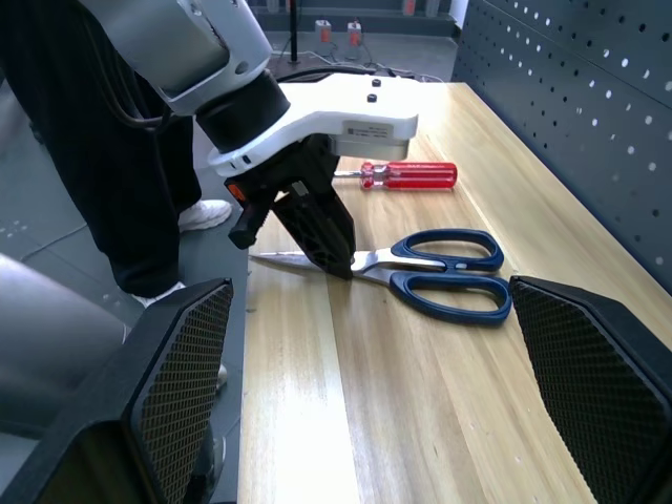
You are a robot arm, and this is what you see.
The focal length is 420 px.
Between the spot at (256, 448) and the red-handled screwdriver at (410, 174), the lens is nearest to the spot at (256, 448).
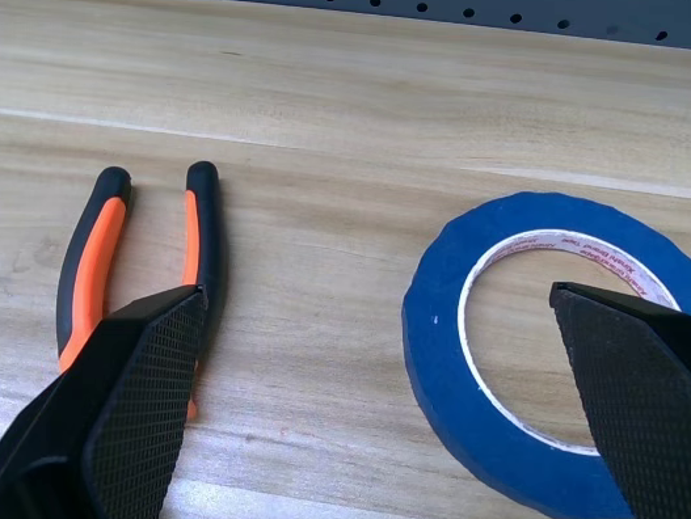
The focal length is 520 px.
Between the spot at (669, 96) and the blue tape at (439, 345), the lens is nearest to the blue tape at (439, 345).
